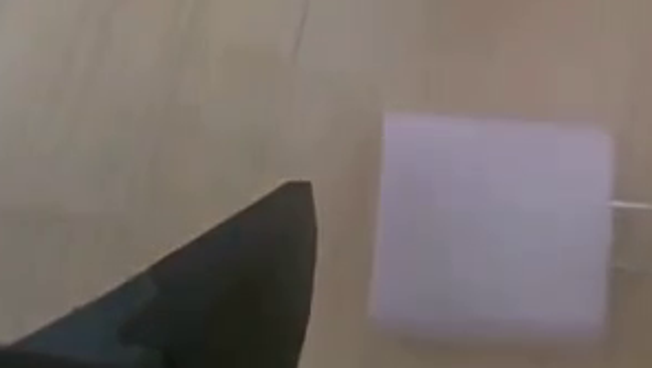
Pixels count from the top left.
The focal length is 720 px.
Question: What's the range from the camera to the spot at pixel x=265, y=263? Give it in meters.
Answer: 0.08 meters

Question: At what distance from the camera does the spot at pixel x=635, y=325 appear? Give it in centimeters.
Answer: 15 centimeters

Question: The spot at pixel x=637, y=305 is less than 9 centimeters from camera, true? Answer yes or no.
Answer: No

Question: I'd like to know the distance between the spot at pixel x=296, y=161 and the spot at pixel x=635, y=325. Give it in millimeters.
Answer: 83 millimeters

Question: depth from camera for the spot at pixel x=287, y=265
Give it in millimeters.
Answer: 90 millimeters

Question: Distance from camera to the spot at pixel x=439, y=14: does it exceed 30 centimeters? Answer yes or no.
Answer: No

